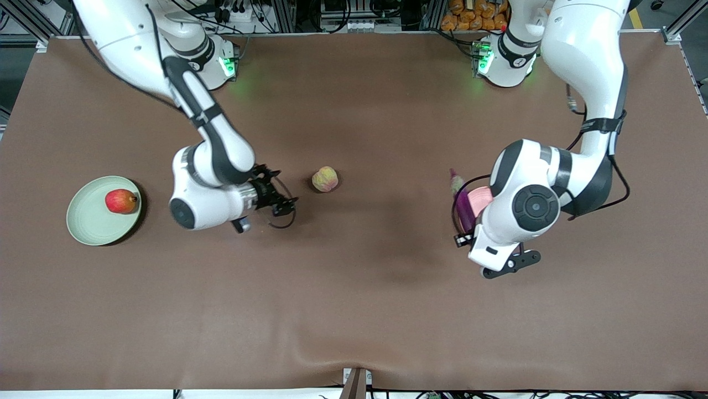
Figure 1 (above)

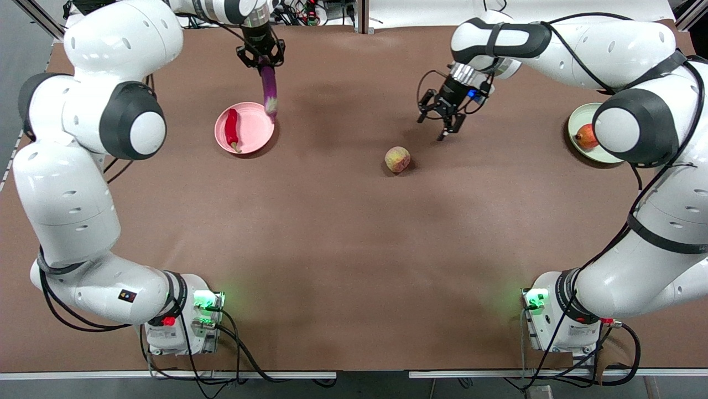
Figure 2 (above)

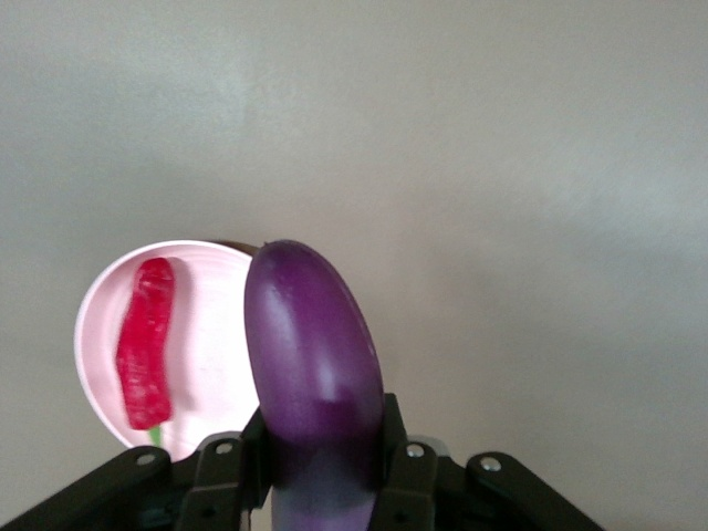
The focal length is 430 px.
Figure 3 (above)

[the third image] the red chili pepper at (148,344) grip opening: 0.034 metres
